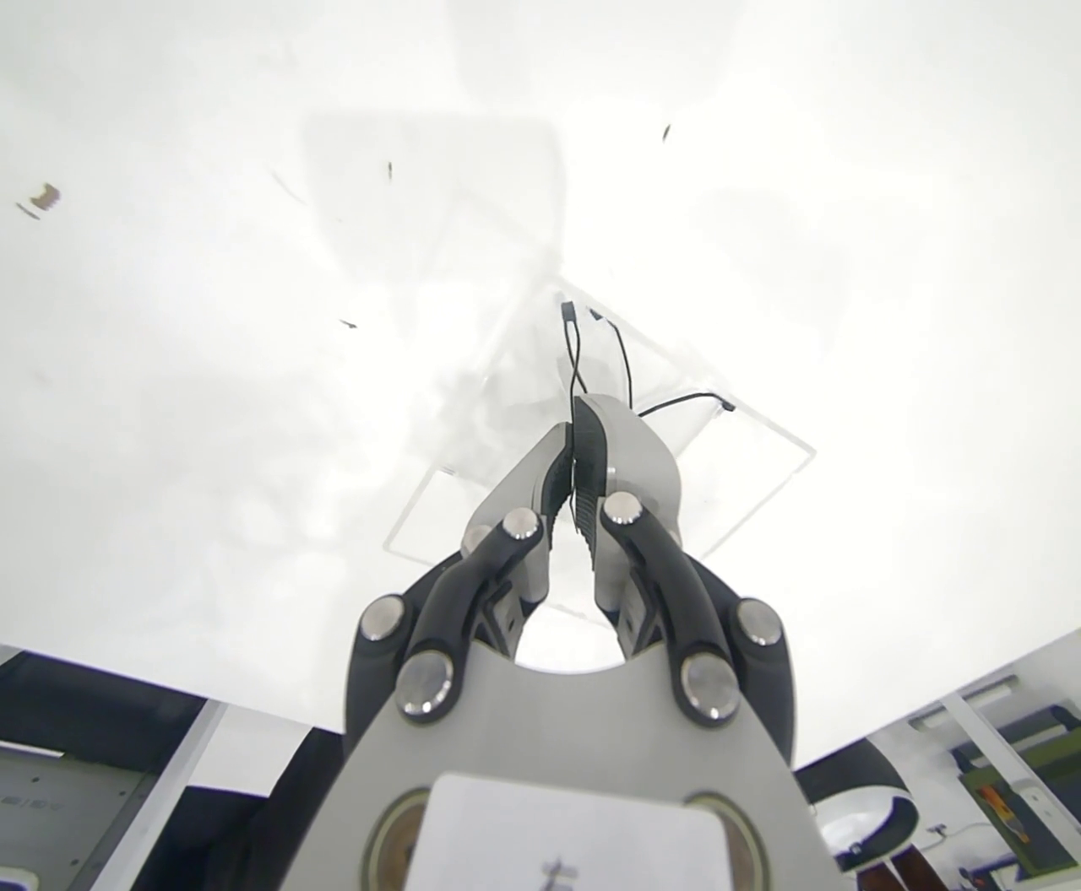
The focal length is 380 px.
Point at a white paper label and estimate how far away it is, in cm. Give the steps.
Pixel: (486, 834)
Opposite edges: (420, 832), (724, 832)
Apparent size = 724 − 420 = 304 px
Actual size ≈ 3.5 cm
Distance = focal length × actual size ÷ apparent size = 380 × 3.5 ÷ 304 = 4.4 cm
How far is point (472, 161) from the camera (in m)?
0.104
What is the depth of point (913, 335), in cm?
13.9
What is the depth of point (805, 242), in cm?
12.1
